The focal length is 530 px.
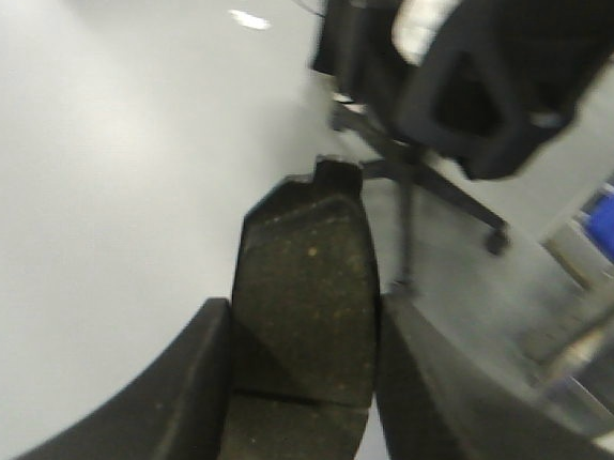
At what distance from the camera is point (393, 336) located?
0.349 ft

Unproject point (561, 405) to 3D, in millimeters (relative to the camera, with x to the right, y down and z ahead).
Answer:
(622, 430, 1329)

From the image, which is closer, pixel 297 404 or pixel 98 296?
pixel 297 404

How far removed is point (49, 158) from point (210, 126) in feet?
1.437

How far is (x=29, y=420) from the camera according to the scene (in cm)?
101.1

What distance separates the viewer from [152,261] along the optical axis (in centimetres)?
125.2

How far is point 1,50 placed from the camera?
1516mm

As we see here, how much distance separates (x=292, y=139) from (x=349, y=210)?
1495 mm

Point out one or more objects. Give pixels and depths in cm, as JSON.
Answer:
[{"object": "black office chair", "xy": [508, 61], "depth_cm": 89.9}, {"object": "grey floor", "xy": [103, 180], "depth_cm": 134.6}]

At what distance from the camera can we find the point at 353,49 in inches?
42.51

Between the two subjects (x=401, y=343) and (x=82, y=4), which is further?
(x=82, y=4)

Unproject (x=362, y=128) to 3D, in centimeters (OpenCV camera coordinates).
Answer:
(17.0, -31.3, 160.8)

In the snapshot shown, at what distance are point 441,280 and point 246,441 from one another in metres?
1.378

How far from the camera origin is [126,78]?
1570mm

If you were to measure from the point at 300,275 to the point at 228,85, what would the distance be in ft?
5.347

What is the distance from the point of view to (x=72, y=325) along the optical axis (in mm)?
1125

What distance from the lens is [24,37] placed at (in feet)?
5.137

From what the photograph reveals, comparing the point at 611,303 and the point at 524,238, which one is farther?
the point at 524,238
